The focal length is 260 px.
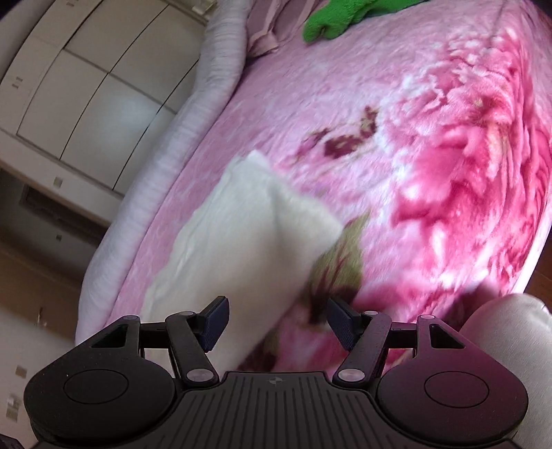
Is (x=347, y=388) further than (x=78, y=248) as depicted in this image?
No

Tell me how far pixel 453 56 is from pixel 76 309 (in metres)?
2.664

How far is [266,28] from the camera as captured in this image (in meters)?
0.619

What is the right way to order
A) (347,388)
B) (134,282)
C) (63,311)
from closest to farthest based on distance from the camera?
(347,388), (134,282), (63,311)

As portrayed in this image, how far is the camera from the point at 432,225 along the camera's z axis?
13.9 centimetres

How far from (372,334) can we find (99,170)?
7.540 ft

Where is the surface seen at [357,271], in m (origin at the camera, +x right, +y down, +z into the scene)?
(0.055, 0.019, 0.164)

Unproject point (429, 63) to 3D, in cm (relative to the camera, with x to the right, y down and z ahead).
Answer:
(14.9, -17.2, 17.2)

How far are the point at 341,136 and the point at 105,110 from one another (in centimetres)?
217.5

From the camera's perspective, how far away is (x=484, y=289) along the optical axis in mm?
103

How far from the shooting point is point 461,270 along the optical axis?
117 millimetres

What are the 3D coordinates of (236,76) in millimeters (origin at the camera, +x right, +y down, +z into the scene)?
(-131, -562, 742)

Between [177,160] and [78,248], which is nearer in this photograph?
[177,160]

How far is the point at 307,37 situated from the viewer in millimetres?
445

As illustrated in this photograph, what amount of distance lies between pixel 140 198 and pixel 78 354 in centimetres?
84.8

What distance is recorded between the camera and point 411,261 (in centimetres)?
14.2

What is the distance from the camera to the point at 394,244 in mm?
153

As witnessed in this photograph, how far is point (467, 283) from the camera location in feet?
0.368

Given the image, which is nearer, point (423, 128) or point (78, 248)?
point (423, 128)

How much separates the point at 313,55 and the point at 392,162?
1.242 ft

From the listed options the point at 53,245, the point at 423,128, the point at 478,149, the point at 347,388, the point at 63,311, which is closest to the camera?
the point at 347,388

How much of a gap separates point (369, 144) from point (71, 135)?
2.302 meters

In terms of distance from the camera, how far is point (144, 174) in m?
0.789
